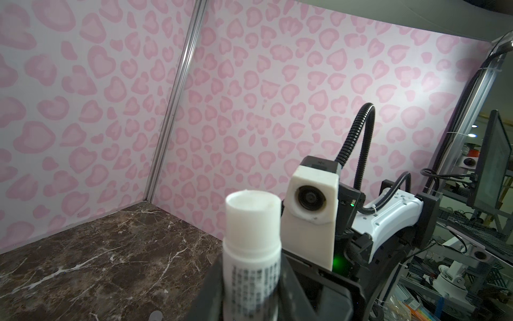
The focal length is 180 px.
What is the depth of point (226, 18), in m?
0.748
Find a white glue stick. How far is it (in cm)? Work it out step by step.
Location: (243, 262)
Edges: (222, 255), (280, 255)
Span in pixels = 280 − 222 = 58 px
True span ≈ 2.4 cm
Distance = focal length × true span / span in pixels = 180 × 2.4 / 58 = 7.4 cm
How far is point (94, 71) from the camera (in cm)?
48.9
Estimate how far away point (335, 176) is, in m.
0.128
